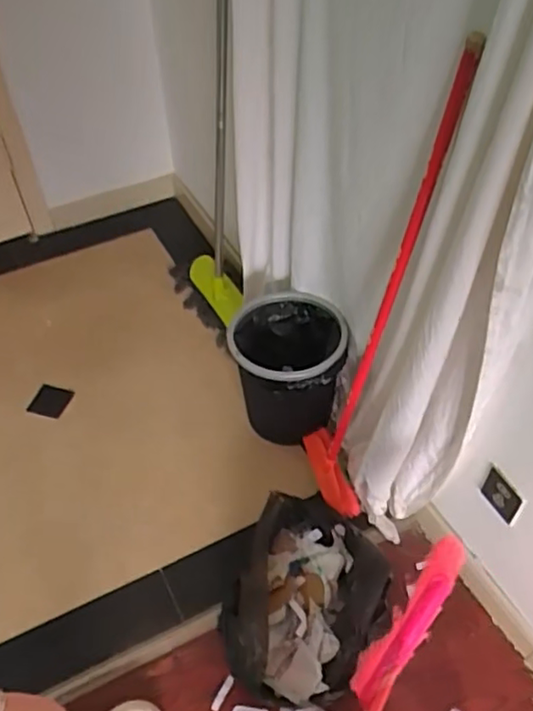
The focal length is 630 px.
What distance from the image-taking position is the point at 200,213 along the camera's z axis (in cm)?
221.4

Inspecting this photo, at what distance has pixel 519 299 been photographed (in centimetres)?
83.3

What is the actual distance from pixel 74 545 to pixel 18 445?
32.1 cm

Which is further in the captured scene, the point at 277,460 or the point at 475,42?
the point at 277,460

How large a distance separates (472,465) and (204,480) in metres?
0.71

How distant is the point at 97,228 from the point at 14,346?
0.60 m

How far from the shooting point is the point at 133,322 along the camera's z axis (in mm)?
1892

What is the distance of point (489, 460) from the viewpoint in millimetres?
1104

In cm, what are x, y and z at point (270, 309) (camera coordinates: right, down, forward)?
(0.9, -10.5, 151.6)

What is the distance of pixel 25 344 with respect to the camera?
69.45 inches

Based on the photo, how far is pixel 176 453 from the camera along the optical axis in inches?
64.39

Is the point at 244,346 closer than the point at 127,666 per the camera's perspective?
No

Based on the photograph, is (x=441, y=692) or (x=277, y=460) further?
(x=277, y=460)

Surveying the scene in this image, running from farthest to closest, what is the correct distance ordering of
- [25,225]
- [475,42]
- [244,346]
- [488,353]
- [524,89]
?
[25,225], [244,346], [488,353], [475,42], [524,89]

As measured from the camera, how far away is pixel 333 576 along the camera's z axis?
4.094 feet

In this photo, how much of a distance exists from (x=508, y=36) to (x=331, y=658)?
100.5cm

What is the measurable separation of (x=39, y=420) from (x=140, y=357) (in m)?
0.32

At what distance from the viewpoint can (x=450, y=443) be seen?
1183mm

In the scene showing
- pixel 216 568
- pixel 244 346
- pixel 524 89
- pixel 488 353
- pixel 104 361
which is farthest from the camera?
pixel 104 361

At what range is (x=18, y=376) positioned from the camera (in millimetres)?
1738

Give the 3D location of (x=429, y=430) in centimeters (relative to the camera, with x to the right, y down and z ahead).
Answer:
(30.3, 14.1, 116.1)

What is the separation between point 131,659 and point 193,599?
0.569 ft

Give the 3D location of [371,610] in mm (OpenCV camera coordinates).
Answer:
(200, 487, 1157)
